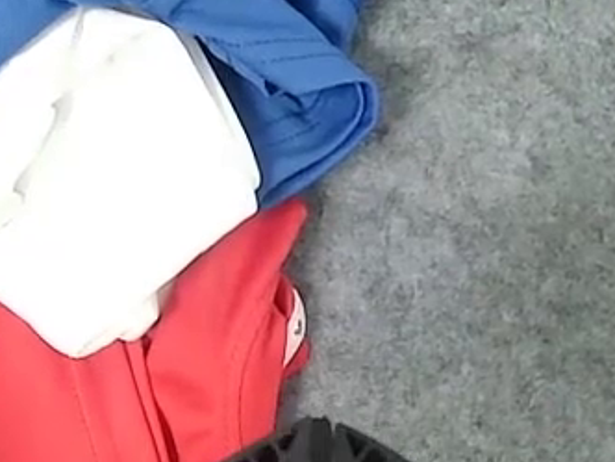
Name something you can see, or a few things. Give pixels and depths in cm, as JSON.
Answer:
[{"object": "white shirt", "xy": [87, 193], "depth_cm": 24.0}]

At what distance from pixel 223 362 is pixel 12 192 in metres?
0.075

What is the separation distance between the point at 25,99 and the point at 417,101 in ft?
0.428

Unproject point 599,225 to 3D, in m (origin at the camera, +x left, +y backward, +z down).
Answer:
(-0.103, -0.289, -0.002)

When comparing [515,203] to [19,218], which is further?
[515,203]

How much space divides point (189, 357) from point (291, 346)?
0.106ft

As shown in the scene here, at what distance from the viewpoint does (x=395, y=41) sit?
30.3 centimetres

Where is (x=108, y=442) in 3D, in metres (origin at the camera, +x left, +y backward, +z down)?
(0.058, -0.248, 0.062)

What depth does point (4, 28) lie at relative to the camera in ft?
0.739

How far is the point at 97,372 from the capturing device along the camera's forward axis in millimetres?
252

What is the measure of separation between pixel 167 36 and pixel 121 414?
10.9cm

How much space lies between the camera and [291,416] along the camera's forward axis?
0.274m

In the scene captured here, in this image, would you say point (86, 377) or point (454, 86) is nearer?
point (86, 377)

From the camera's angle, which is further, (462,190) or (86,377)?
(462,190)

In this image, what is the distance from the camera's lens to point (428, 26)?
0.304 meters

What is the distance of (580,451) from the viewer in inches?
10.70

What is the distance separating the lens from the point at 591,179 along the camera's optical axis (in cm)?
29.2

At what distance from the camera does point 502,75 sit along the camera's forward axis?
0.300 m
